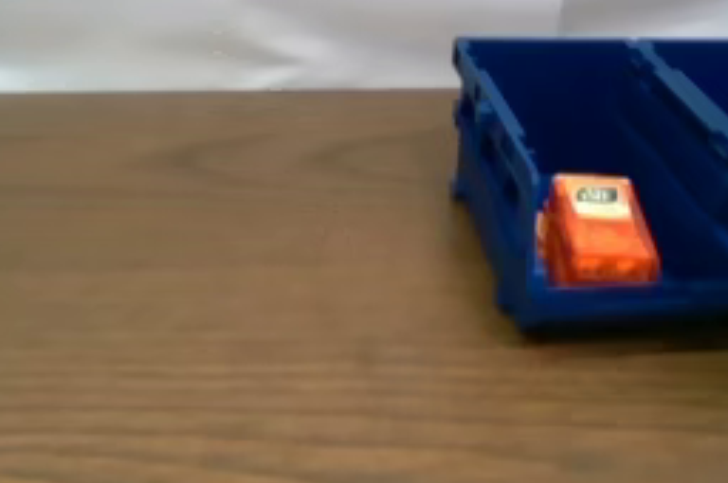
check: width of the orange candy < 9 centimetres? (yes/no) Yes.
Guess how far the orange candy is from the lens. 38.9 centimetres.
